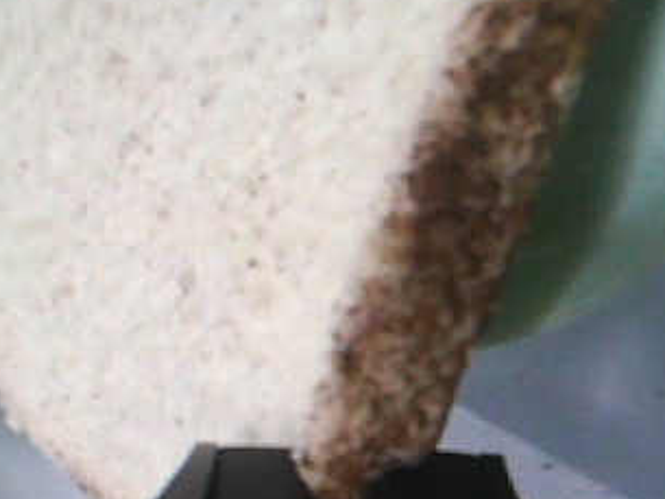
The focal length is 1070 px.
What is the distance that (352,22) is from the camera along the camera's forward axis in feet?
0.360

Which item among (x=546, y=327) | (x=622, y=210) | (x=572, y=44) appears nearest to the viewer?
(x=572, y=44)

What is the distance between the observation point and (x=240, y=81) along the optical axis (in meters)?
0.123

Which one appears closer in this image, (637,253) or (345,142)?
(345,142)

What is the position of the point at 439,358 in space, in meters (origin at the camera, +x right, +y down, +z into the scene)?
(0.010, 0.010, 0.102)

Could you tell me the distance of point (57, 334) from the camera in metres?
0.155

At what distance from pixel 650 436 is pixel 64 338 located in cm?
8.5

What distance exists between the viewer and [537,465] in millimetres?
166

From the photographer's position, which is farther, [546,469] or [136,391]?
[546,469]

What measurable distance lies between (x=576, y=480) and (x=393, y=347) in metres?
0.073

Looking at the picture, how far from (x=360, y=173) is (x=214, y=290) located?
28 mm

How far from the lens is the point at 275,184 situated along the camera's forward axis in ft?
0.393

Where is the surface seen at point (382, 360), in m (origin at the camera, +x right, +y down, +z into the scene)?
(0.005, 0.011, 0.101)

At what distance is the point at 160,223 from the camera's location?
135mm

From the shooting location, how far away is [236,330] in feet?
0.406

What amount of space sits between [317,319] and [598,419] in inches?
2.46

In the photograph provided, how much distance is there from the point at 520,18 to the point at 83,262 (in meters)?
0.076

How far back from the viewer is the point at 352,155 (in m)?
0.110

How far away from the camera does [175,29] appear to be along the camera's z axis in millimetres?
132

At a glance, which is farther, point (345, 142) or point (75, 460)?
point (75, 460)

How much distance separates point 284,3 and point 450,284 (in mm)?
38

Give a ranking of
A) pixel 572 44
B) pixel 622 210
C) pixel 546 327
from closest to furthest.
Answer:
pixel 572 44, pixel 622 210, pixel 546 327

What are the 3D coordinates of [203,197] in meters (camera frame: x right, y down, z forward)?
(-0.015, -0.006, 0.128)
